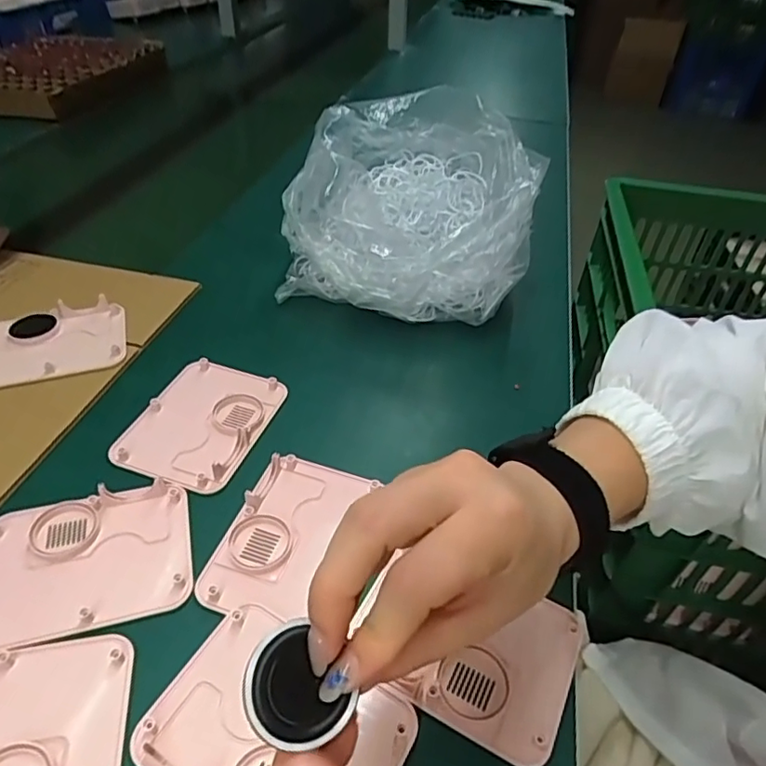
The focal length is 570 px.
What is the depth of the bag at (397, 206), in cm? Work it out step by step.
Edge pixels: (282, 195), (537, 195)
Real size ≈ 26.2 cm
Apparent size = 537 - 282 = 255 px
Distance from the camera = focal length * real size / apparent size = 570 * 26.2 / 255 = 58.6 cm
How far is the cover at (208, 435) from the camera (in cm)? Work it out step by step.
Edge pixels: (109, 459), (286, 388)
Real size ≈ 15.4 cm
Apparent size = sqrt((286 - 109)^2 + (459 - 388)^2) = 191 px
Distance from the camera = focal length * real size / apparent size = 570 * 15.4 / 191 = 46.0 cm
